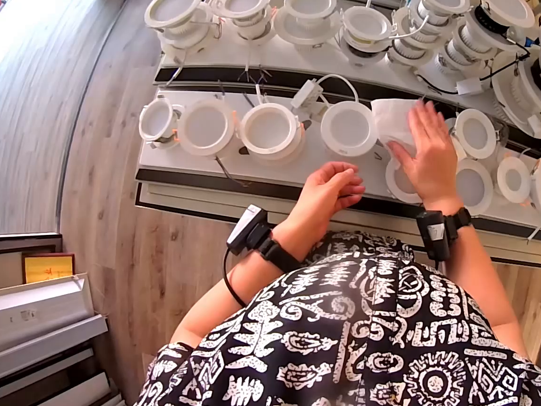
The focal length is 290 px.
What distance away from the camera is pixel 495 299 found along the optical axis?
0.28 metres

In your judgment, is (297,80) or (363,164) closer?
(363,164)

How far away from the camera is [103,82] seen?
4.563ft

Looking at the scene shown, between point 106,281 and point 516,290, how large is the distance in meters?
2.34

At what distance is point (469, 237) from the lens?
1.082 feet

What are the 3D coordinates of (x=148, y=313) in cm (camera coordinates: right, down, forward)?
(-67.9, 55.7, 137.6)

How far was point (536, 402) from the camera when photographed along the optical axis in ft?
0.39

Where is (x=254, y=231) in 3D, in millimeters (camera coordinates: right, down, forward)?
(-22, 37, 377)

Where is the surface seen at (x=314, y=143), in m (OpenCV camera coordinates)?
(0.076, -0.105, 0.502)

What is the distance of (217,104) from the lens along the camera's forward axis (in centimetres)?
43.0

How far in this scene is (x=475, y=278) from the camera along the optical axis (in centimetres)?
30.2

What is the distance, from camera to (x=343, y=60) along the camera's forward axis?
0.53m

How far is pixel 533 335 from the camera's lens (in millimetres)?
1149

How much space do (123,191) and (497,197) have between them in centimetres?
161.2

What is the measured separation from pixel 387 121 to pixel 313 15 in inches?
9.33

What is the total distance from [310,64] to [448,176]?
0.35 m

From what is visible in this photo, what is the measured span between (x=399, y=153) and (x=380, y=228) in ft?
1.28

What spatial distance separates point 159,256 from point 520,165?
4.866ft

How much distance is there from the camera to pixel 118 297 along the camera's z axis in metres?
1.37
